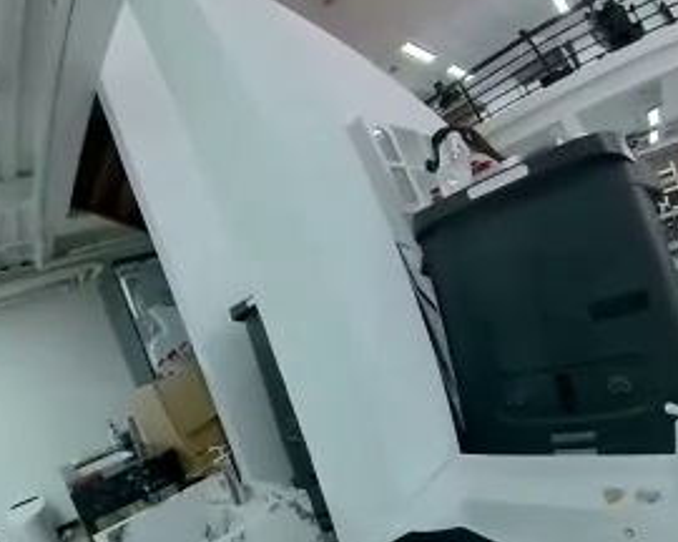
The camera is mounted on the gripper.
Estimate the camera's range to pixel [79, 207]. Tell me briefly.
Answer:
Looks like 8.6 ft.
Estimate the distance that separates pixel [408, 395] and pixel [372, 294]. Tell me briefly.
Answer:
Roughly 0.7 ft in a straight line.
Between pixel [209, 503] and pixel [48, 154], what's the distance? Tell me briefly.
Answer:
Somewhere around 7.1 ft.
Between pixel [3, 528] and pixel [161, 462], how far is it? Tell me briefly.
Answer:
About 9.1 ft, straight-line.
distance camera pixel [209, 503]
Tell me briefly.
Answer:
Looks like 3.1 ft.
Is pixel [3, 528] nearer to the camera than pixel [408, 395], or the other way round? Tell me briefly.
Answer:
That's pixel [408, 395].
